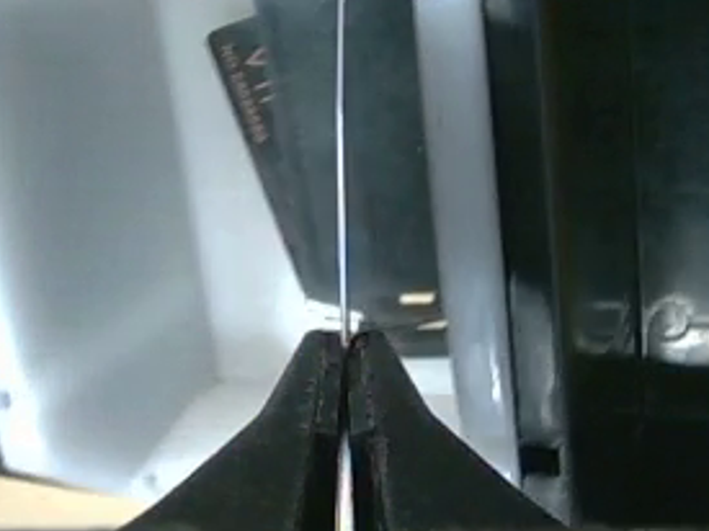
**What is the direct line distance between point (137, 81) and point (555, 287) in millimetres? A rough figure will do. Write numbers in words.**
one hundred thirty-seven millimetres

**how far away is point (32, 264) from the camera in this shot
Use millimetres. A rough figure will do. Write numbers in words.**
two hundred twenty-two millimetres

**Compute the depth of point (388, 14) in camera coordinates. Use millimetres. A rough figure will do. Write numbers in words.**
two hundred twenty-five millimetres

